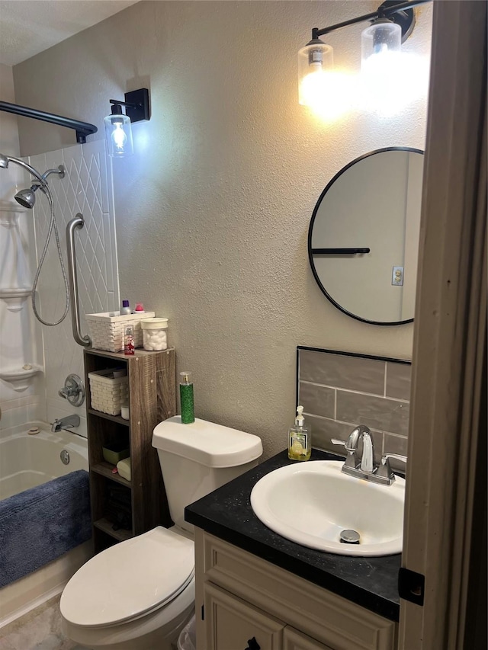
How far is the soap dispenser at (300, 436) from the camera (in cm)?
154.3
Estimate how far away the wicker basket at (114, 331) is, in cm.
197.8
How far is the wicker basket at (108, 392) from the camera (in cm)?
196.6
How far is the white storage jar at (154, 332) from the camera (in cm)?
198.3
